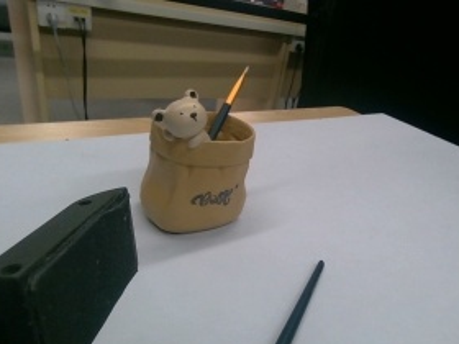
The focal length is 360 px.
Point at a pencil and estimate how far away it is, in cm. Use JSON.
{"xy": [218, 120], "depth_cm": 29.4}
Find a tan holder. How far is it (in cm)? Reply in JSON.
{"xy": [192, 184], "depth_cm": 25.3}
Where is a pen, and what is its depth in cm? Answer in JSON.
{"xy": [284, 339], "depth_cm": 20.2}
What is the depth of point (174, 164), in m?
0.246
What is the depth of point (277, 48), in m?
1.897
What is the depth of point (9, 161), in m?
0.312
